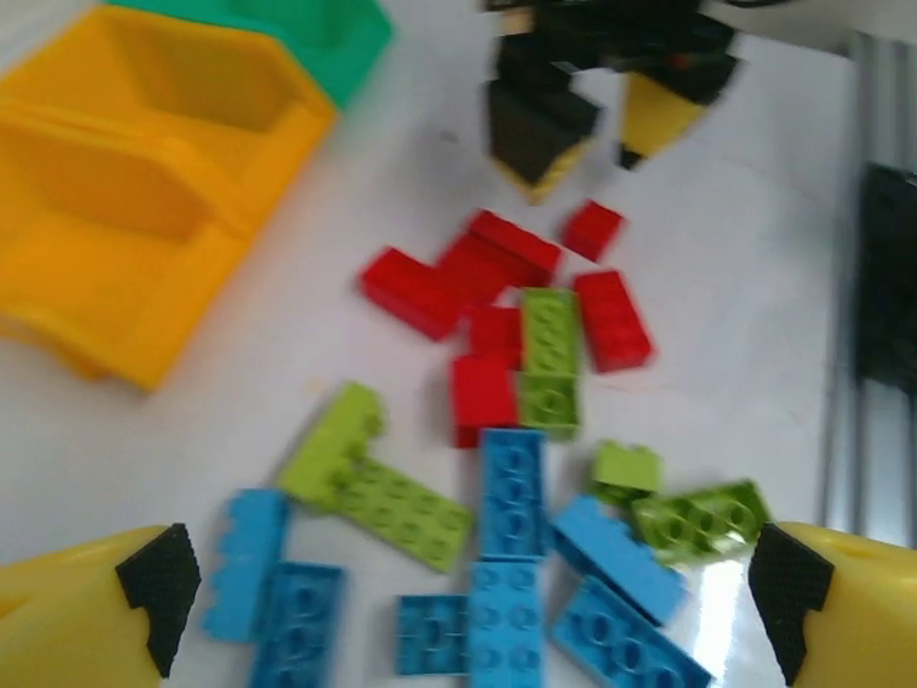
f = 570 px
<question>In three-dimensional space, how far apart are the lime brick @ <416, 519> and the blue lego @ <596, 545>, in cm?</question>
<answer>roughly 8.7 centimetres</answer>
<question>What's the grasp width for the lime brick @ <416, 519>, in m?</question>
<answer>That'd be about 0.032 metres.</answer>
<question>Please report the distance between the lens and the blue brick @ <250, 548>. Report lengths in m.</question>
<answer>Depth: 0.248 metres.</answer>
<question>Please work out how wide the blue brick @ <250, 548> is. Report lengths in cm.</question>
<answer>Around 2.2 centimetres across.</answer>
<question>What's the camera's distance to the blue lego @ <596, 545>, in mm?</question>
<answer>Around 253 millimetres.</answer>
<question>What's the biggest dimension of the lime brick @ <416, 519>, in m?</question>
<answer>Probably 0.065 metres.</answer>
